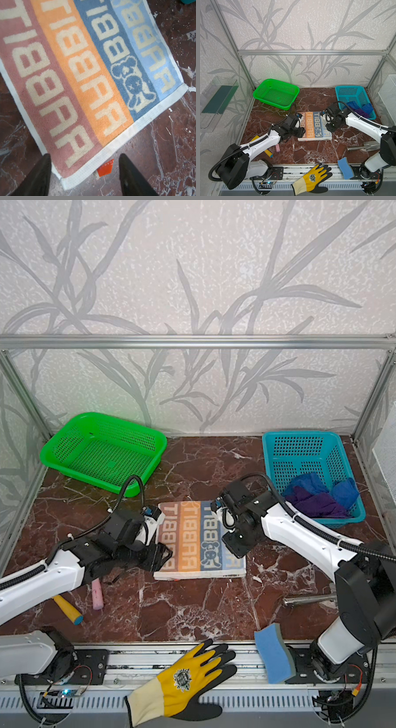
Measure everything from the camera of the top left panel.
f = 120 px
Camera view: the red tag at pixel (x=105, y=168) left or right of the gripper?
right
Teleop check — nudging the hand 2 cm forward, would it still be short of the red tag at pixel (x=105, y=168)? True or false?
true
